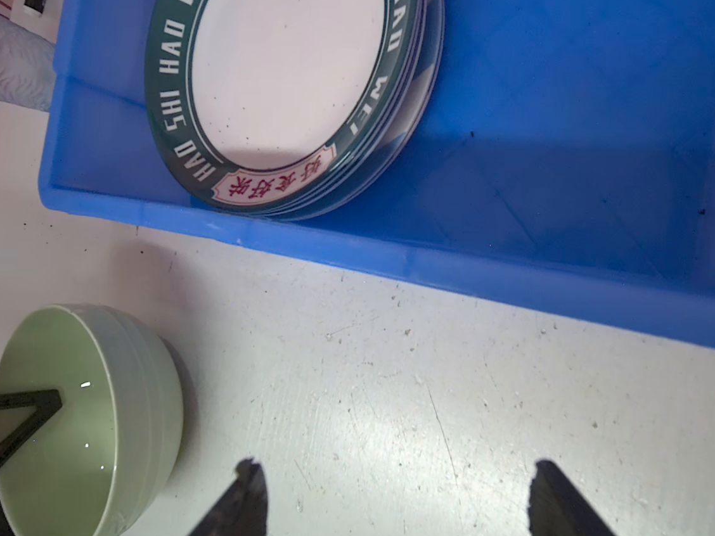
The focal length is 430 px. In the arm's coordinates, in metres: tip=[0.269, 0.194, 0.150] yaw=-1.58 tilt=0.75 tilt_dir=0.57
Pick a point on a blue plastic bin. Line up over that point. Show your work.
Blue plastic bin: at (539, 286)
Spot straight below the gripper: (518, 383)
Error right in the image: about 0.028 m
Error up in the image: about 0.042 m
Image right, in the arm's axes = (cos(yaw), sin(yaw)) = (cos(-1.58), sin(-1.58)) = (-0.009, -1.000)
Image up, in the arm's axes = (-sin(yaw), cos(yaw)) = (1.000, -0.009)
Move = error right * image right + error up * image up = 0.028 * (-0.009, -1.000) + 0.042 * (1.000, -0.009) = (0.042, -0.028) m
New position = tip + move = (0.269, 0.194) + (0.042, -0.028) = (0.311, 0.166) m
Length of the move = sqrt(0.042^2 + (-0.028)^2) = 0.050 m
Already lined up (within 0.02 m)? 0.050 >= 0.02, so no
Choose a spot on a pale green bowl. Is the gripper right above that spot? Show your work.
Pale green bowl: at (78, 429)
Spot straight below the gripper: (518, 383)
Error right in the image: about -0.347 m
Error up in the image: about -0.053 m
Image right, in the arm's axes = (cos(yaw), sin(yaw)) = (cos(-1.58), sin(-1.58)) = (-0.009, -1.000)
Image up, in the arm's axes = (-sin(yaw), cos(yaw)) = (1.000, -0.009)
Move = error right * image right + error up * image up = -0.347 * (-0.009, -1.000) + (-0.053) * (1.000, -0.009) = (-0.050, 0.347) m
New position = tip + move = (0.269, 0.194) + (-0.050, 0.347) = (0.219, 0.541) m
Length of the move = sqrt((-0.050)^2 + 0.347^2) = 0.351 m
Lined up (within 0.02 m)? 0.351 >= 0.02, so no
